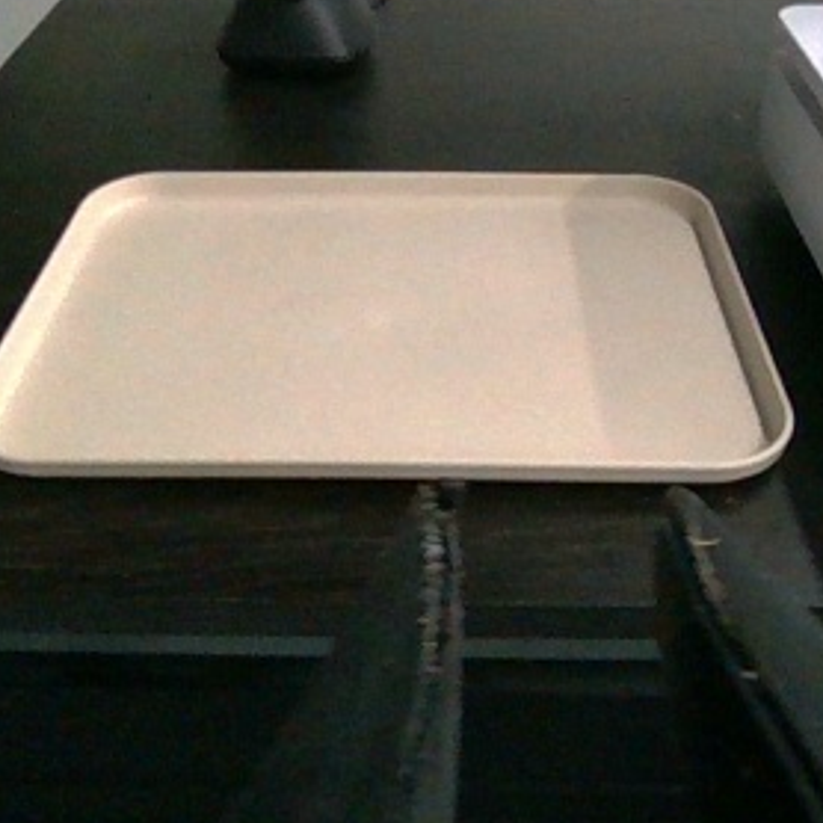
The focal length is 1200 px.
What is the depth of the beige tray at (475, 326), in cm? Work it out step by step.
Real size ~ 29.9 cm
Opposite edges: (14, 321), (757, 330)
Apparent size = sqrt((757 - 14)**2 + (330 - 321)**2) = 743 px
Depth = focal length * real size / apparent size = 1200 * 29.9 / 743 = 48.3 cm
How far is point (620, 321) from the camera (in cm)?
49.8
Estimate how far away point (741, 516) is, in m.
0.40
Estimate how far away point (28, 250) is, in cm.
56.0
